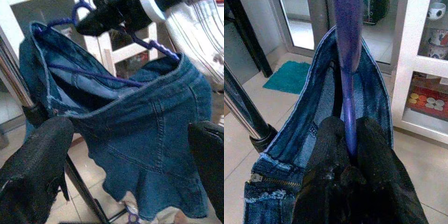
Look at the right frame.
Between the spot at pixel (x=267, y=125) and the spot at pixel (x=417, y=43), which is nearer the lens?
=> The spot at pixel (x=267, y=125).
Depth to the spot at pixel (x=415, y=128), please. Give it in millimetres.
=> 898 mm.
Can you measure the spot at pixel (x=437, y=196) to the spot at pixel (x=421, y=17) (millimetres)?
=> 685 mm.
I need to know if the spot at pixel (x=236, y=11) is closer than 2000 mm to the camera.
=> Yes.
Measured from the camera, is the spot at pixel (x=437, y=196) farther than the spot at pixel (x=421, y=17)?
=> Yes.
